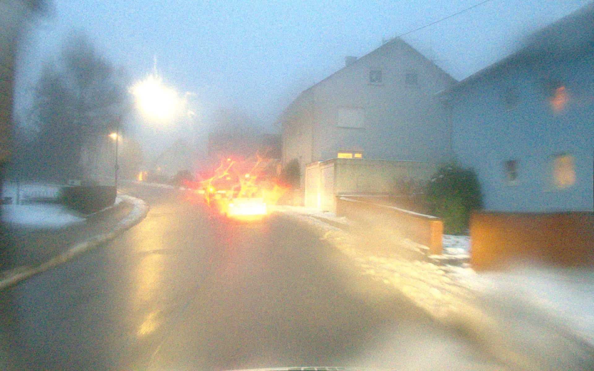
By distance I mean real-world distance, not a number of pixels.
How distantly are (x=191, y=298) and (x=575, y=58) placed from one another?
14541 mm

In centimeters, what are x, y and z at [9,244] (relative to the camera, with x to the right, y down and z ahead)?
(-619, 125, 1058)

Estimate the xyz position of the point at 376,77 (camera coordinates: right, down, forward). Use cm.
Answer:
(486, -651, 3259)

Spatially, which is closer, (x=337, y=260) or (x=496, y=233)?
(x=496, y=233)

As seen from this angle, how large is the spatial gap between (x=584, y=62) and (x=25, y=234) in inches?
650

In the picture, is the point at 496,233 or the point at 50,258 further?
the point at 50,258

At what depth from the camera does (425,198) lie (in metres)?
16.7

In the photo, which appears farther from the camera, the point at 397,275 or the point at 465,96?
the point at 465,96

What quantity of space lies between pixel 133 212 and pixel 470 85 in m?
16.4

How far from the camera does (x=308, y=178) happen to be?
93.5 feet

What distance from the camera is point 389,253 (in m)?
10.2

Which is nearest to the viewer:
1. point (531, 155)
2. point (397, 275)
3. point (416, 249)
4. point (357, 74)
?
point (397, 275)

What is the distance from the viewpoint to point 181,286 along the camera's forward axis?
7.48 m

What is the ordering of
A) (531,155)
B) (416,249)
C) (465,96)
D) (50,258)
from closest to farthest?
1. (50,258)
2. (416,249)
3. (531,155)
4. (465,96)

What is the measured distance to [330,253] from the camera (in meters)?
10.9

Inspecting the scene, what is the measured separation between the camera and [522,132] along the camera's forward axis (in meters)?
18.6

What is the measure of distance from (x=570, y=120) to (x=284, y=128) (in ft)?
97.6

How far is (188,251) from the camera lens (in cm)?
1124

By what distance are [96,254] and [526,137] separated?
15134 mm

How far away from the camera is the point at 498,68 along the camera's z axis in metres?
20.0

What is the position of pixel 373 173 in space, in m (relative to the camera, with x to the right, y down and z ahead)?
(3.40, -0.39, 23.64)

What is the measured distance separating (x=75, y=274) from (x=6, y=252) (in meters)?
2.33

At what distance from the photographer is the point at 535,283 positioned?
795 cm
